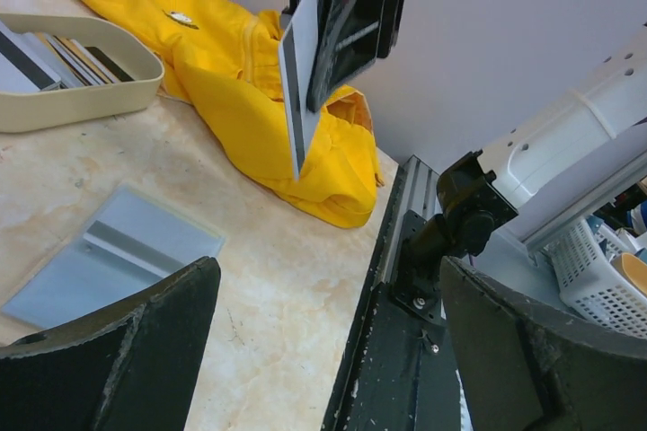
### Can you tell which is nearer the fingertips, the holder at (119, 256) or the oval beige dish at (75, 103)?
holder

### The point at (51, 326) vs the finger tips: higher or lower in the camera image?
lower

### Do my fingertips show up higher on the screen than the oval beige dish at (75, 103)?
no

